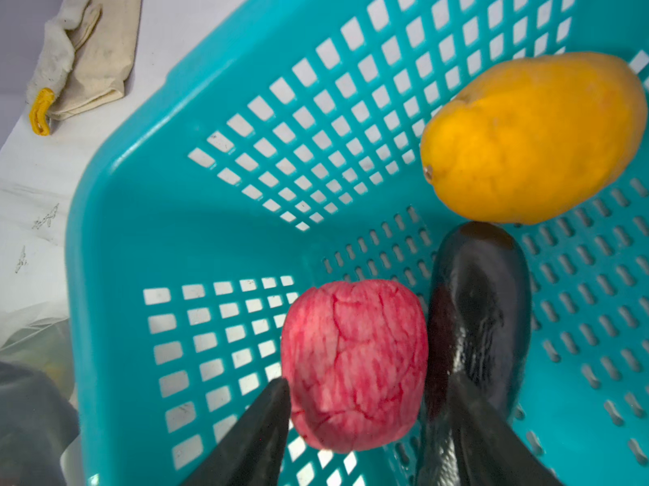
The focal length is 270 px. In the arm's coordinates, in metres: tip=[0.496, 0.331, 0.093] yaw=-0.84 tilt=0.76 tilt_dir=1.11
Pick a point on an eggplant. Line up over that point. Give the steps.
Eggplant: pixel (479, 328)
Spot straight below the gripper: (362, 390)
Error right in the image ≈ 0.041 m
Error up in the image ≈ 0.019 m
Image right, in the arm's axes = (cos(yaw), sin(yaw)) = (cos(-0.84), sin(-0.84)) = (0.667, -0.745)
Image up, in the arm's axes = (-sin(yaw), cos(yaw)) = (0.745, 0.667)
Move = error right × image right + error up × image up = 0.041 × (0.667, -0.745) + 0.019 × (0.745, 0.667) = (0.042, -0.018) m
New position = tip + move = (0.496, 0.331) + (0.042, -0.018) = (0.538, 0.313) m
Distance to move = √(0.042² + (-0.018)²) = 0.046 m
Lined up already (within 0.02 m)? 0.046 ≥ 0.02, so no
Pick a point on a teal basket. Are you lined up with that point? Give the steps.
Teal basket: pixel (254, 191)
Spot straight below the gripper: (362, 390)
Error right in the image ≈ -0.060 m
Error up in the image ≈ 0.080 m
Image right, in the arm's axes = (cos(yaw), sin(yaw)) = (cos(-0.84), sin(-0.84)) = (0.667, -0.745)
Image up, in the arm's axes = (-sin(yaw), cos(yaw)) = (0.745, 0.667)
Move = error right × image right + error up × image up = -0.060 × (0.667, -0.745) + 0.080 × (0.745, 0.667) = (0.020, 0.098) m
New position = tip + move = (0.496, 0.331) + (0.020, 0.098) = (0.516, 0.429) m
Distance to move = √(0.020² + 0.098²) = 0.100 m
Lined up (within 0.02 m)? 0.100 ≥ 0.02, so no
